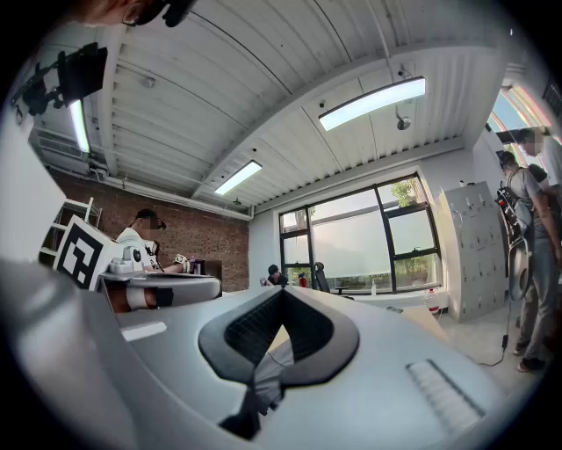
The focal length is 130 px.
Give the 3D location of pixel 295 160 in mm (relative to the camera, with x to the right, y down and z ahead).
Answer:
(185, -1096, 2188)

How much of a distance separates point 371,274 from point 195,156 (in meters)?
3.789

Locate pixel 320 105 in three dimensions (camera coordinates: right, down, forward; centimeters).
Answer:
(41.7, -135.6, 121.0)

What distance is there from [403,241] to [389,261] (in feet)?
1.490

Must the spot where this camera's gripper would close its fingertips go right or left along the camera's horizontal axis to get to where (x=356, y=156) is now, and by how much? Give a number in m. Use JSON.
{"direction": "right", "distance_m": 1.305}

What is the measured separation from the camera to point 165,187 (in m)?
2.435

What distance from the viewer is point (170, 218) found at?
2.486 m

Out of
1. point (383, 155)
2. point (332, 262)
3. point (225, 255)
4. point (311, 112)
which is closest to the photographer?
point (311, 112)

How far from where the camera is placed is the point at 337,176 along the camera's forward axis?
2540mm

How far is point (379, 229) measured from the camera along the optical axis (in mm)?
2247

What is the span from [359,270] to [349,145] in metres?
2.303

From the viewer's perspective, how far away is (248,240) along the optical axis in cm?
412.4

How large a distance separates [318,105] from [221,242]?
360.7cm

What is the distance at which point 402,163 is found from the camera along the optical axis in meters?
1.828

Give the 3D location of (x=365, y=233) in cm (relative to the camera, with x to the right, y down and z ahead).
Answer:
(162.5, 21.2, 241.7)

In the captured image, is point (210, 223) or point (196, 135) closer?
point (196, 135)

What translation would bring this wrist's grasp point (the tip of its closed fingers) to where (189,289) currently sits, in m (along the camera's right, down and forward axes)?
(-0.089, 0.014, 0.001)

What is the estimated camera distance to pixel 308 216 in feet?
10.701

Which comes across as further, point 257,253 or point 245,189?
point 257,253

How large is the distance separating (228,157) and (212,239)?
7.629 feet

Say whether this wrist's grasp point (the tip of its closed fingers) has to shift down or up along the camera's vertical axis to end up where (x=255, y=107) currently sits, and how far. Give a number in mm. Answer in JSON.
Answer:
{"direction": "up", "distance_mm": 1364}

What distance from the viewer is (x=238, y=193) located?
318.6 centimetres

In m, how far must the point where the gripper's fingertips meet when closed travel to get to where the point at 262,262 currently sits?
3.711

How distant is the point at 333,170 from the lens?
2.500m

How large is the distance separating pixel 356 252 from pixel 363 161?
71.16 inches

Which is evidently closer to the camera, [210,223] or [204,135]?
[204,135]

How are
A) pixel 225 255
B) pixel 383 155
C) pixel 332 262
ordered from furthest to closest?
pixel 225 255
pixel 332 262
pixel 383 155
